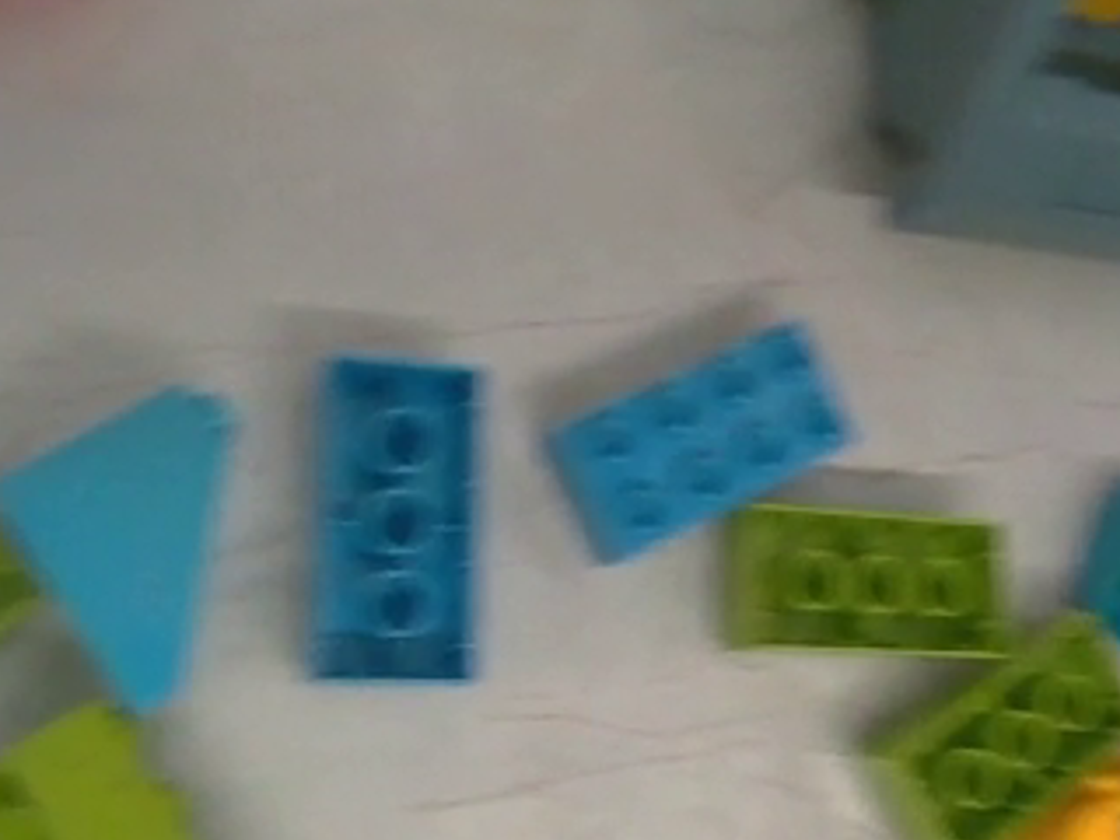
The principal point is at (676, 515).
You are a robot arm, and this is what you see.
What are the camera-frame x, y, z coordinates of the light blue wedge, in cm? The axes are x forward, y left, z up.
(23.9, 9.8, -0.3)
